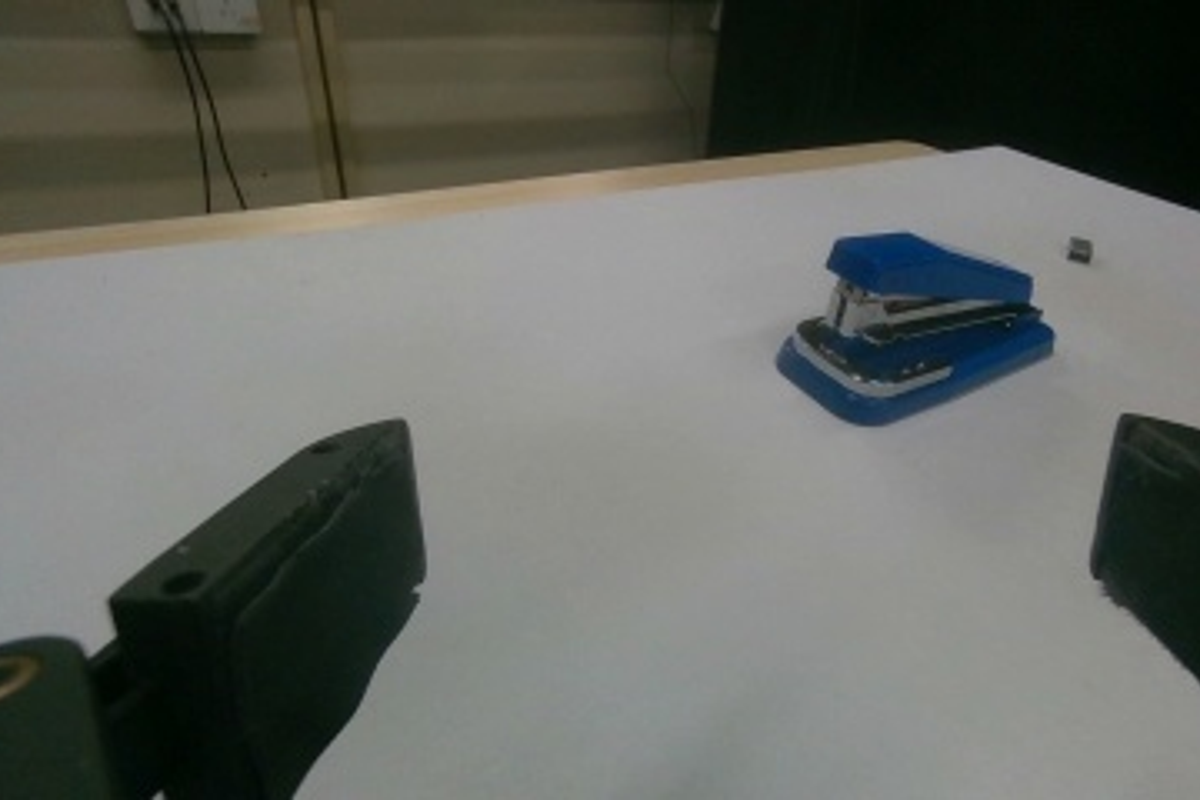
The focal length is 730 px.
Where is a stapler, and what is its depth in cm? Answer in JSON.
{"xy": [931, 325], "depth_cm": 29.1}
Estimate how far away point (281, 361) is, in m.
0.269
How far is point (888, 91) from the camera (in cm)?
122.9
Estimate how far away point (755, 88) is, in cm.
148.4
